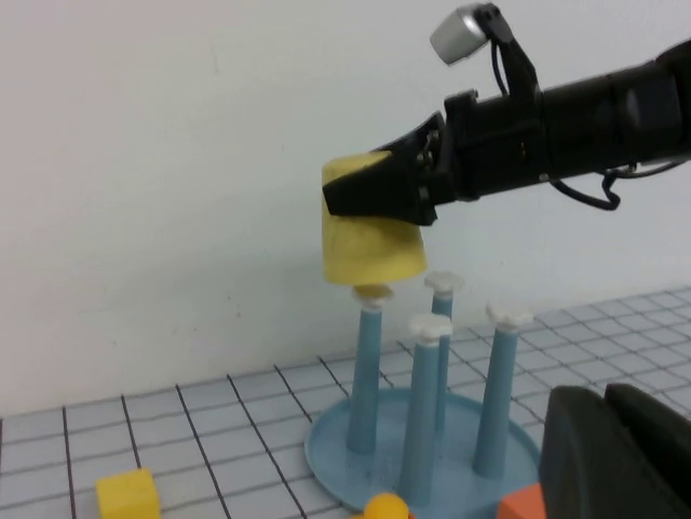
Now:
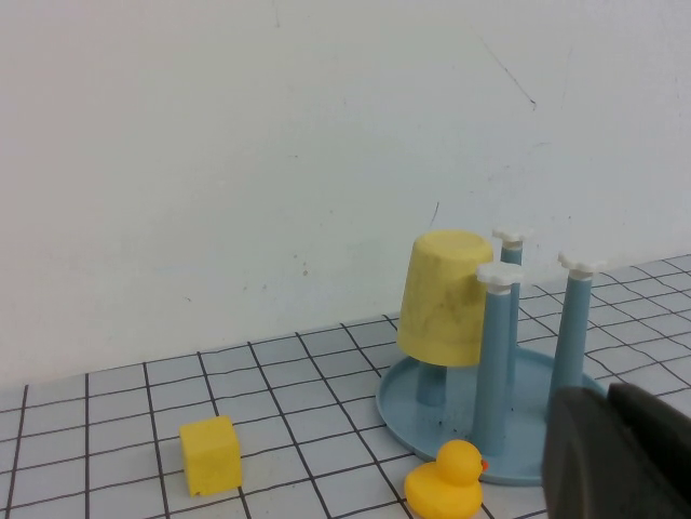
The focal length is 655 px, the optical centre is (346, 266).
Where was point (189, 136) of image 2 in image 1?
[120, 175]
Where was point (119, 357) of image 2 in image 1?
[37, 401]
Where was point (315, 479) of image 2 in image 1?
out of view
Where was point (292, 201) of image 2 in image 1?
[226, 242]
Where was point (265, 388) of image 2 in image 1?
[191, 436]
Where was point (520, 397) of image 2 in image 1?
[450, 444]
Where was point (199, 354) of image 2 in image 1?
[123, 398]
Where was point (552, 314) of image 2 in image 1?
[482, 358]
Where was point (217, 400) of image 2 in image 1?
[140, 449]
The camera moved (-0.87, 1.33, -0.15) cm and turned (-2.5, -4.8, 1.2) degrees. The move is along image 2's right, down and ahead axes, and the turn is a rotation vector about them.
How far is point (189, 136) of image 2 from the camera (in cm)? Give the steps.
Same point in image 1: (120, 175)
Lens distortion: small
Corrected for the turn = (120, 175) rotated by (2.5, 4.8, -1.2) degrees = (176, 152)
Parallax in y = 152 - 136 = 16 px
Pixels from centre = 152 - 266 = -114 px
Depth = (focal length · move down - pixels from centre · move ahead) / parallax = (655 · 1.33 - (-114) · (-0.15)) / 16 = (871.15 - 17.1) / 16 = 854.05 / 16 = 53.4 cm
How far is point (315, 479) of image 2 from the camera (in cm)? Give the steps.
Same point in image 1: out of view, so can't triangulate
Estimated depth ≈ 43.6 cm
